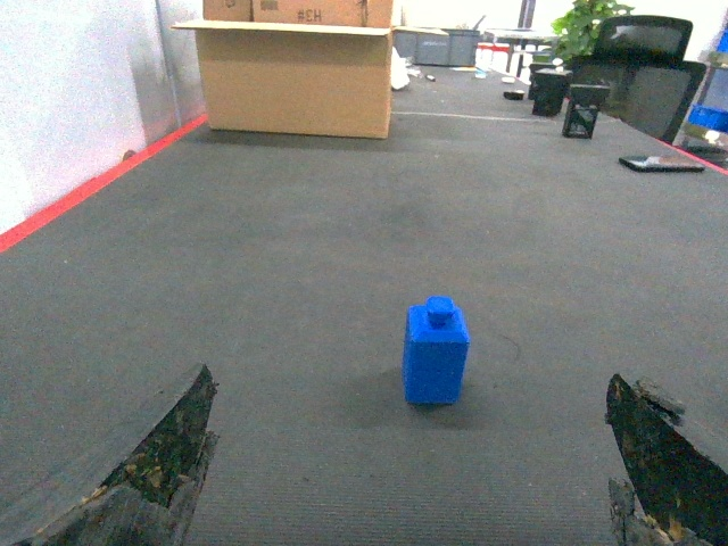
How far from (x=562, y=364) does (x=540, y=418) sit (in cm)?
7.9

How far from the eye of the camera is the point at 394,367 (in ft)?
1.403

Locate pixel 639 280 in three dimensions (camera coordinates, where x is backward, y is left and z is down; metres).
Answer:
(-0.591, -0.342, -0.005)

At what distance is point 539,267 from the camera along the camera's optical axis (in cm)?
61.2

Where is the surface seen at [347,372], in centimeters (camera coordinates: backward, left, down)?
(-42.1, 2.5, 8.1)

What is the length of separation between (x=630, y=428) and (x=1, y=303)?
0.606 meters

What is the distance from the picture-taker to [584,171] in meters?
1.011

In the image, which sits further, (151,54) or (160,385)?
(151,54)

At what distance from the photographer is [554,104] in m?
1.551

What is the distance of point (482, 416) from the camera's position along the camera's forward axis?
0.381 metres

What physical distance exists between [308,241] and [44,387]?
35.4cm

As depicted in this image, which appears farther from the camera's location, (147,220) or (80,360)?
(147,220)

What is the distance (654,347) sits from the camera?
0.470 metres

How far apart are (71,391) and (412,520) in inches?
11.90

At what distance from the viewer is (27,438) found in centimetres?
34.8

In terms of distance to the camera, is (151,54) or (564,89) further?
(564,89)

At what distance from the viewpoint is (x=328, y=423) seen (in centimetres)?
37.0

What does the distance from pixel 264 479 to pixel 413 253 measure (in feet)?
1.239

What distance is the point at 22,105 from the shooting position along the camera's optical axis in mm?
682

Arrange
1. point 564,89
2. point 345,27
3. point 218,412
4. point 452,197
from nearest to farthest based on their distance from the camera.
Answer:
point 218,412
point 452,197
point 345,27
point 564,89

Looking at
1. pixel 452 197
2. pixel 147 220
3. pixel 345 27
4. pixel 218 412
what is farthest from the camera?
pixel 345 27

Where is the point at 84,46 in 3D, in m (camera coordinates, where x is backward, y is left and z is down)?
(-0.815, 0.516, -0.425)

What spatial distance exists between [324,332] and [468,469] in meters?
0.197
